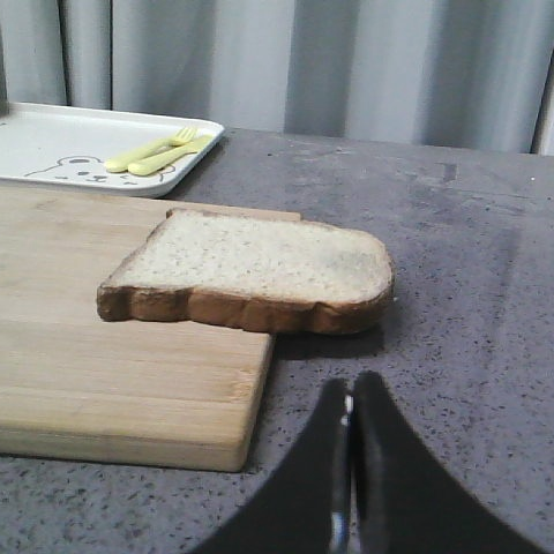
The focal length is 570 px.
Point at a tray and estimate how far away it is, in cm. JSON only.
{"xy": [52, 147], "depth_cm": 56.6}
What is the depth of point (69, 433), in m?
0.20
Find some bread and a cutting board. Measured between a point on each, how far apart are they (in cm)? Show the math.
Bread: at (264, 276), depth ~ 28.8 cm
Cutting board: at (80, 387), depth ~ 22.3 cm
Offset in the image plane ~ 7.5 cm
Depth offset = 28.8 - 22.3 = 6.5 cm
Distance = sqrt(offset in the image plane**2 + depth offset**2) = sqrt(7.5**2 + 6.5**2) = 9.9 cm
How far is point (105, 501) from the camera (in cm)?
19.7
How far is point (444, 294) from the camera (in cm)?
35.9
